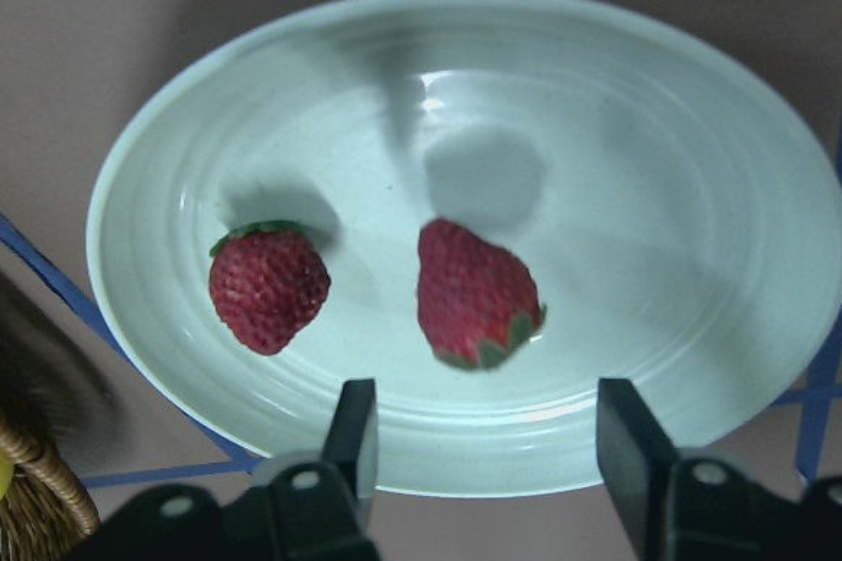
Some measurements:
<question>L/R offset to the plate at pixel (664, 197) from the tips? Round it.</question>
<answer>That's 5 centimeters to the right.</answer>
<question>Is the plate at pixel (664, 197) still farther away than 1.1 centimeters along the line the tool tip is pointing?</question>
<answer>Yes</answer>
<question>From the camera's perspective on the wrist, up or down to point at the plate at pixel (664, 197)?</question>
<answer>Looks like up.</answer>
